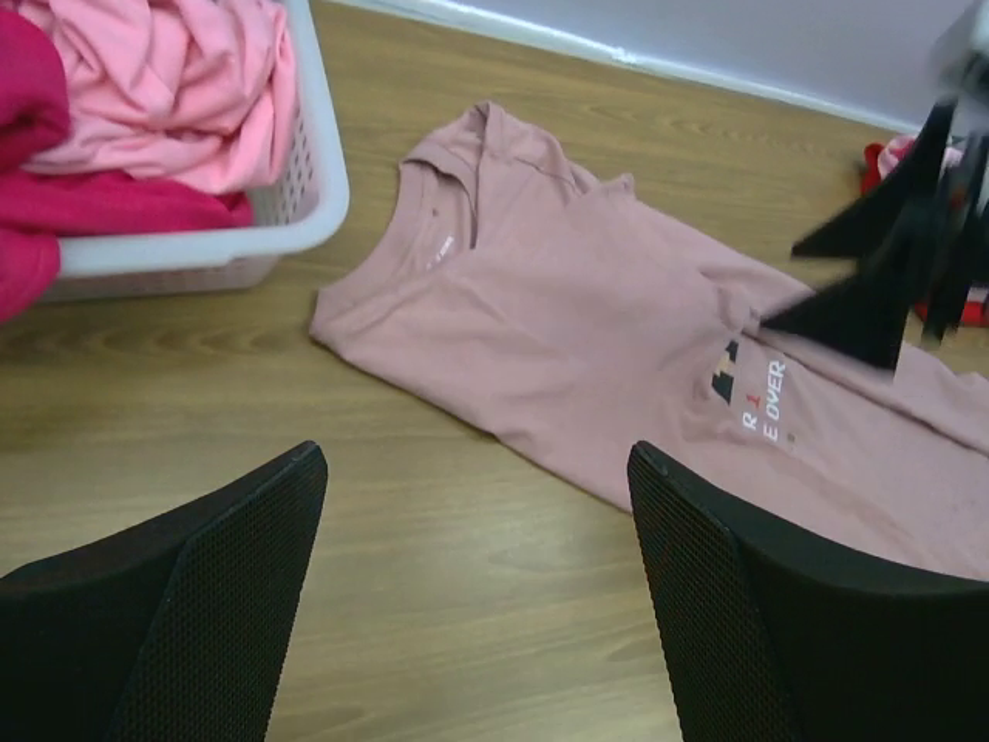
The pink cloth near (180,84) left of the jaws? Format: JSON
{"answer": true}

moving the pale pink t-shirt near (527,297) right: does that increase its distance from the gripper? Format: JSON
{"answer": true}

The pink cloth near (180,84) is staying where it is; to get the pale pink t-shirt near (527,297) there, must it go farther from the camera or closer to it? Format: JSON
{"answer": "closer"}

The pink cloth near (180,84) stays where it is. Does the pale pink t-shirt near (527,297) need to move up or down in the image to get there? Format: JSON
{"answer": "up"}

